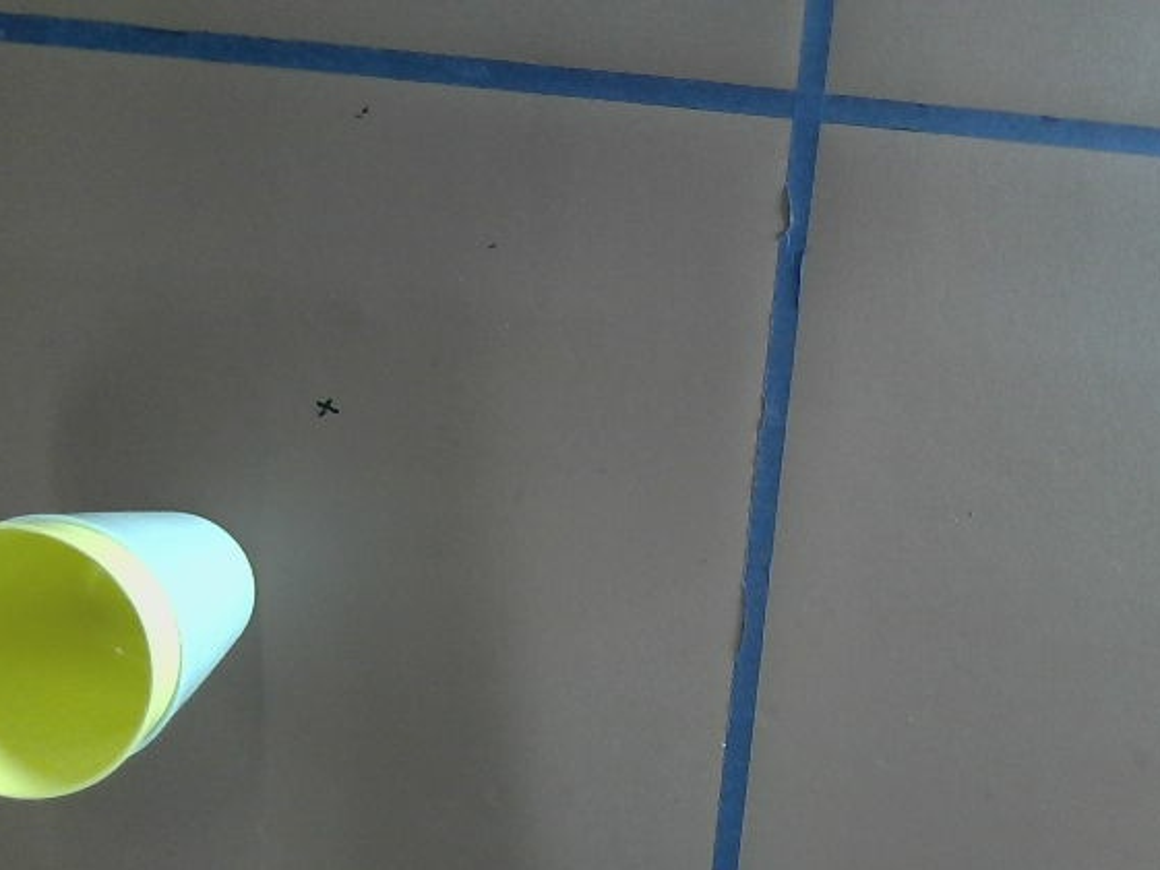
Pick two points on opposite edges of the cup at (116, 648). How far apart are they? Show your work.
Actual span ≈ 7.6 cm
Edges: (116, 513), (116, 767)
Span in pixels = 767 − 513 = 254 px
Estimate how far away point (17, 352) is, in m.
0.35
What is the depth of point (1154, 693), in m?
0.37
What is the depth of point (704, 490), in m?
0.36
